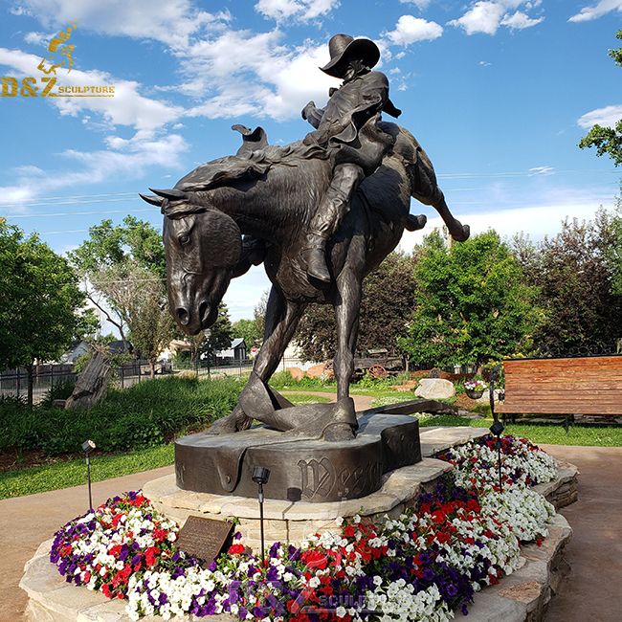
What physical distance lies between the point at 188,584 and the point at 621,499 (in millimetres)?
5110

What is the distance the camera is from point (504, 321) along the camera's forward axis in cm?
1584

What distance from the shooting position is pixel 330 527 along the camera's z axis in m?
3.17

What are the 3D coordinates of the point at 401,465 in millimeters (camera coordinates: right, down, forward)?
(703, 1202, 4270)

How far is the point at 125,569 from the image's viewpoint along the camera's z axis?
10.5ft

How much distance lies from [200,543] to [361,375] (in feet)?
69.7

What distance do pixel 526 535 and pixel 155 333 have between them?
63.0ft

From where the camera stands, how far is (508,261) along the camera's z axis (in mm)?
16859

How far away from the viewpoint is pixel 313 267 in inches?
142

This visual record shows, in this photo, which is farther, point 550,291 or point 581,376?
point 550,291

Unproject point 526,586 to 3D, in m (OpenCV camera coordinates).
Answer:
(1.29, 1.64, 3.28)

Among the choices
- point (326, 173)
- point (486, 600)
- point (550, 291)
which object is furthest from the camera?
point (550, 291)

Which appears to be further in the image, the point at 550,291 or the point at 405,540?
the point at 550,291

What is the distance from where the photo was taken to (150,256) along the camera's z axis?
145 ft

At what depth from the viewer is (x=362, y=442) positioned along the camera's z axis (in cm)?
353

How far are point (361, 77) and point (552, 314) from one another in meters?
16.6

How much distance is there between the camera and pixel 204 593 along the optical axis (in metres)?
2.90

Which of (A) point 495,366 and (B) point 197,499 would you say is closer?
(B) point 197,499

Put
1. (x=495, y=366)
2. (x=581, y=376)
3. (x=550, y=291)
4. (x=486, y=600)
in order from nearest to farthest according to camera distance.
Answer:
(x=486, y=600)
(x=581, y=376)
(x=495, y=366)
(x=550, y=291)

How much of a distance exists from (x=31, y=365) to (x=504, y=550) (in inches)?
541

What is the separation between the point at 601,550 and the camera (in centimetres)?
456

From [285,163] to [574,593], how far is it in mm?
3596

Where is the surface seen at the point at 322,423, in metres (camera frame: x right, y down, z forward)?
(0.08, 0.79, 3.86)
